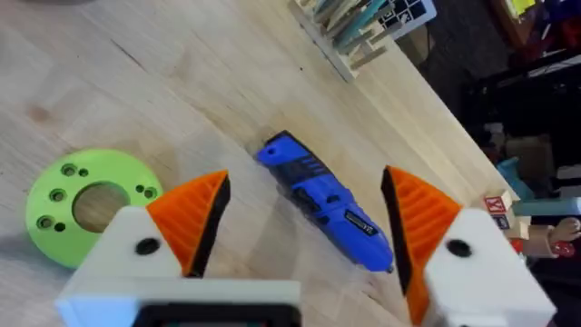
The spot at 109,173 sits 251 millimetres from the camera.
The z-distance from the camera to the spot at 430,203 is 146 millimetres.
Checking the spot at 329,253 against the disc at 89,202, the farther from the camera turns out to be the spot at 329,253.
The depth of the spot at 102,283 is 100 millimetres.
